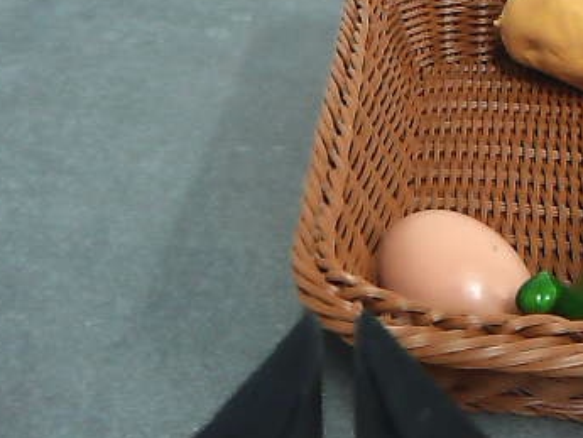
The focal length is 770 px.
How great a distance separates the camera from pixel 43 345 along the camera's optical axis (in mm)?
280

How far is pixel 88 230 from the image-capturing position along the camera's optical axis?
0.33m

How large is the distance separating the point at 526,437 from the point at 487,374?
0.04m

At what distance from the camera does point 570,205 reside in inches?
12.70

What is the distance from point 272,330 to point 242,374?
2.2cm

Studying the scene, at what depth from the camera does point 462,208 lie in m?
0.32

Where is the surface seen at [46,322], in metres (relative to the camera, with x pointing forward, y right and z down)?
(0.288, -0.088, 0.037)

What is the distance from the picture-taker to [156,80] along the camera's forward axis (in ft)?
1.42

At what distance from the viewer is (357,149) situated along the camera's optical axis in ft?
0.93

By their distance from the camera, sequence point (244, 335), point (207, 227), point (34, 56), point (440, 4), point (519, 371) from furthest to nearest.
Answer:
point (34, 56), point (440, 4), point (207, 227), point (244, 335), point (519, 371)

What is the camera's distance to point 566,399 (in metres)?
0.23

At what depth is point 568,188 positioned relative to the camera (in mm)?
332

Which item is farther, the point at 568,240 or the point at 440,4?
the point at 440,4

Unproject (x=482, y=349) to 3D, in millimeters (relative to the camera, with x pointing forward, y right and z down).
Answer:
(199, 49, 33)

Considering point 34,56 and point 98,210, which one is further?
point 34,56

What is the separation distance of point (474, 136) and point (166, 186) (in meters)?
0.15

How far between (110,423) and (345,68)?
163 mm

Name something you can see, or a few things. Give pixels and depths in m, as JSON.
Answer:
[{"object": "wicker basket", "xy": [360, 100], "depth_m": 0.306}]
